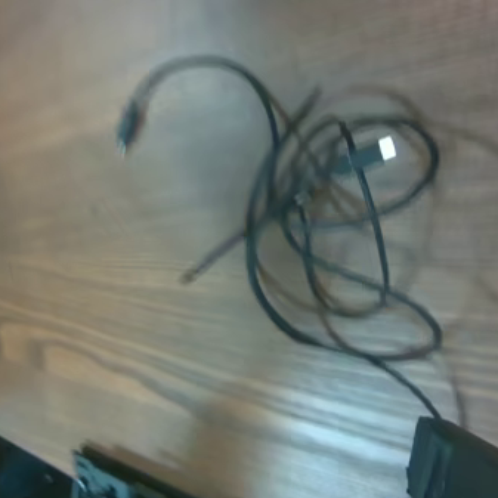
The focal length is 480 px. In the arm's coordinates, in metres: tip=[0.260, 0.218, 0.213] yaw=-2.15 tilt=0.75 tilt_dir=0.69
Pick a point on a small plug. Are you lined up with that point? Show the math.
Small plug: at (132, 118)
Going straight down, the gripper lands at: (470, 263)
Offset right in the image ≈ -0.276 m
Offset up in the image ≈ 0.087 m
Image right, in the arm's axes = (cos(yaw), sin(yaw)) = (cos(-2.15), sin(-2.15)) = (-0.547, -0.837)
Image up, in the arm's axes = (-sin(yaw), cos(yaw)) = (0.837, -0.547)
Move = offset right × image right + offset up × image up = -0.276 × (-0.547, -0.837) + 0.087 × (0.837, -0.547) = (0.224, 0.183) m
Target = tip + move = (0.260, 0.218) + (0.224, 0.183) = (0.484, 0.401) m
Distance to move = √(0.224² + 0.183²) = 0.289 m
Lined up (within 0.02 m)? 0.289 ≥ 0.02, so no
